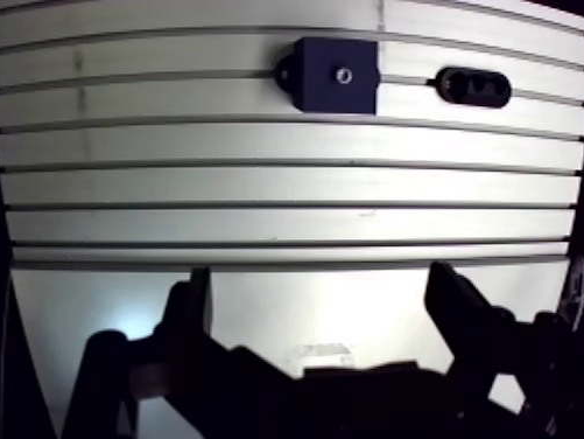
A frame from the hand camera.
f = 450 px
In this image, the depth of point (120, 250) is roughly 52.1 cm.
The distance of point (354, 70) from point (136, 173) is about 26.8 cm.
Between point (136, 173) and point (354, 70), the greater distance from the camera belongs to point (136, 173).
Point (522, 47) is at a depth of 49.2 cm.
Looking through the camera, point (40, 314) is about 52.0 cm away.
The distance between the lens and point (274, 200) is 52.1 cm.
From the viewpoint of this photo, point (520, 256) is 58.4 cm away.
